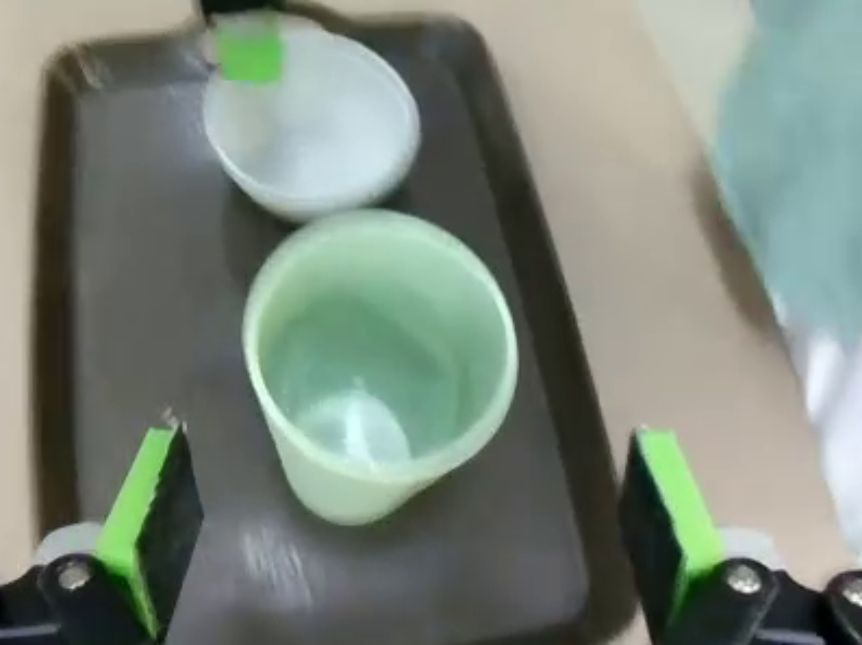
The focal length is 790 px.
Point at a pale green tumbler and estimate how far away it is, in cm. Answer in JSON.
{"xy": [394, 315], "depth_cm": 32.2}
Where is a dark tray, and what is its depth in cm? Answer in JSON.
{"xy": [500, 572], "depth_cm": 36.1}
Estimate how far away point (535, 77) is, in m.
0.535
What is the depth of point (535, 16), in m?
0.568
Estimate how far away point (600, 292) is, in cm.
45.8
